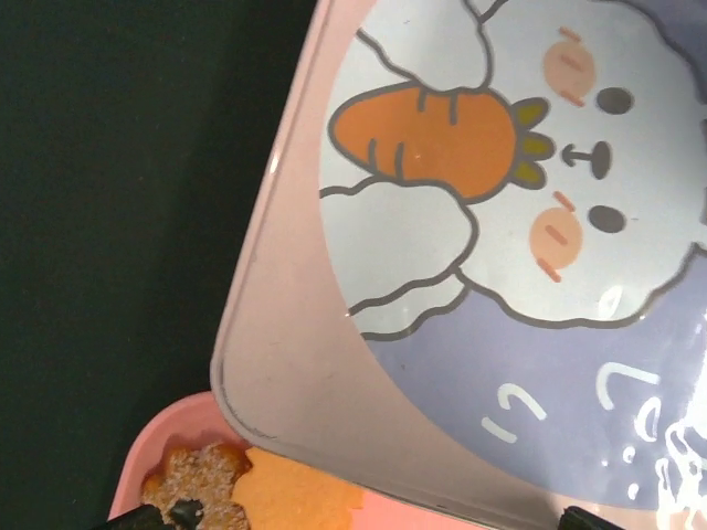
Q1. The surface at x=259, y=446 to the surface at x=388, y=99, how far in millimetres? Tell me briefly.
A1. Around 91mm, point to point.

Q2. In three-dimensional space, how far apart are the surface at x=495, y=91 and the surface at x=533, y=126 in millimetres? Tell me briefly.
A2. Approximately 13mm.

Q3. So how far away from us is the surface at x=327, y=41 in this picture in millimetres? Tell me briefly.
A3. Roughly 123mm from the viewpoint.

